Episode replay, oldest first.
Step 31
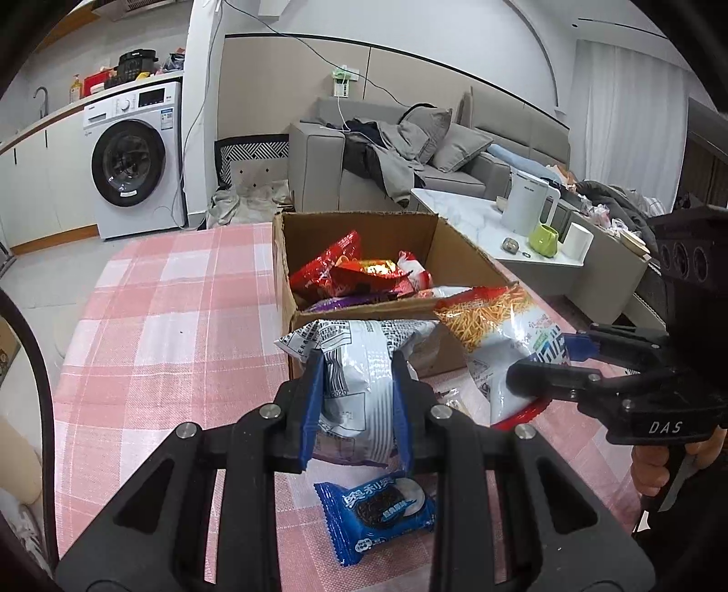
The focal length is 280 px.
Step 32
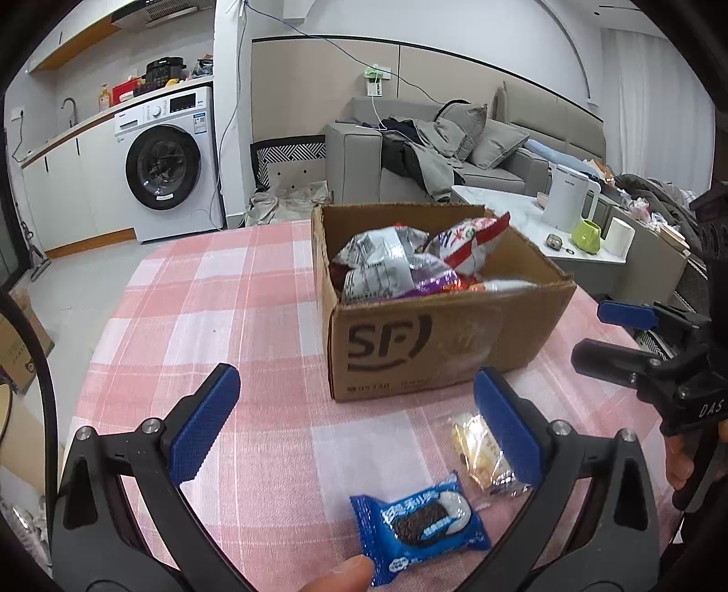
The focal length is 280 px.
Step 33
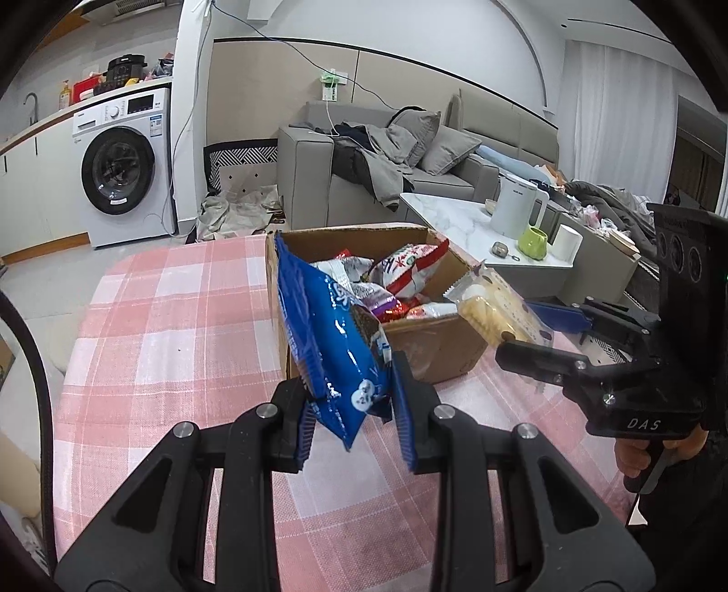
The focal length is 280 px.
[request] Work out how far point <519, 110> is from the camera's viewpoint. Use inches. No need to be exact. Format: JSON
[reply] {"estimate_in": 97}
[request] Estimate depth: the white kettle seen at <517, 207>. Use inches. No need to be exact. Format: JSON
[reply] {"estimate_in": 37}
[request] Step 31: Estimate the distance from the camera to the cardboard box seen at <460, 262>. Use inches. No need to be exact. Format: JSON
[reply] {"estimate_in": 12}
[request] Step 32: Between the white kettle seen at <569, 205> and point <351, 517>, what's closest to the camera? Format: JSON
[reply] {"estimate": "point <351, 517>"}
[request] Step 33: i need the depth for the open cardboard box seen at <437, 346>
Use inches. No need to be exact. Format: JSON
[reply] {"estimate_in": 10}
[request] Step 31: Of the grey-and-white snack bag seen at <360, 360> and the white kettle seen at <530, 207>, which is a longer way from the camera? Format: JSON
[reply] {"estimate": "white kettle"}
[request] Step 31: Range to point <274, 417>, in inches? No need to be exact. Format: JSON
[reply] {"estimate_in": 3}
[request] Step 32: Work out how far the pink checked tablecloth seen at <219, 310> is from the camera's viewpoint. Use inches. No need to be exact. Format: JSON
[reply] {"estimate_in": 12}
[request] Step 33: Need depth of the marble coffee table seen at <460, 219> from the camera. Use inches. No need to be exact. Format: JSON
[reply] {"estimate_in": 42}
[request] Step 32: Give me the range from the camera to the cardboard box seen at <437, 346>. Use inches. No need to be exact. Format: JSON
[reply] {"estimate_in": 8}
